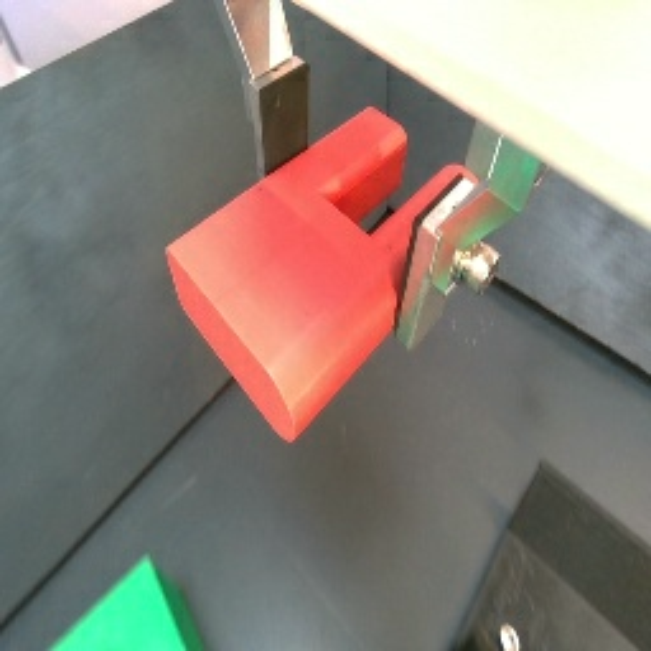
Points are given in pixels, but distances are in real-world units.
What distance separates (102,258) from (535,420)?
0.33 meters

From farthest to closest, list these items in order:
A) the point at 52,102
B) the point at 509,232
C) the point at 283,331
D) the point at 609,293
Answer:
the point at 509,232
the point at 609,293
the point at 52,102
the point at 283,331

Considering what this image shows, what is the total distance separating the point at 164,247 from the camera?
0.978 feet

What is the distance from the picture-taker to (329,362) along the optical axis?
132 mm

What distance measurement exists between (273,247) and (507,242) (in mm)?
277

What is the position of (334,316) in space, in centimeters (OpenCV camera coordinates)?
(0.6, -0.3, 13.5)

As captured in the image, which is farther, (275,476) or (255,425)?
(255,425)

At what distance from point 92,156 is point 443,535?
0.31 meters

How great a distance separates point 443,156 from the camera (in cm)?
38.2

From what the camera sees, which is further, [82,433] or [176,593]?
[82,433]

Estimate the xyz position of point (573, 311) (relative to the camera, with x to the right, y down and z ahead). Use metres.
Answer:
(0.210, -0.010, 0.324)

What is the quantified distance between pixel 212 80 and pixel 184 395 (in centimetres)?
19.0

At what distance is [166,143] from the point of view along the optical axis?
30.0 centimetres

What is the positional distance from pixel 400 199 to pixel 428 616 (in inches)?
11.16

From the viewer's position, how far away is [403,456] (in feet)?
0.95

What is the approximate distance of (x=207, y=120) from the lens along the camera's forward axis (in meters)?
0.32

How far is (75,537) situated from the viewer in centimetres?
26.6

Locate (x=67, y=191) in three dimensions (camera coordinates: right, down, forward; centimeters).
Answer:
(-17.0, -6.9, 26.7)

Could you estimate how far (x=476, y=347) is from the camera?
0.33 meters

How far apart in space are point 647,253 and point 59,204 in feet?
1.40

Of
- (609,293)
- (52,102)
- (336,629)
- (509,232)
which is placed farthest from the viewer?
(509,232)

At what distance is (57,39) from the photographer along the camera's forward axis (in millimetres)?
720

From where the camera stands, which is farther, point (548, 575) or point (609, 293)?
point (609, 293)
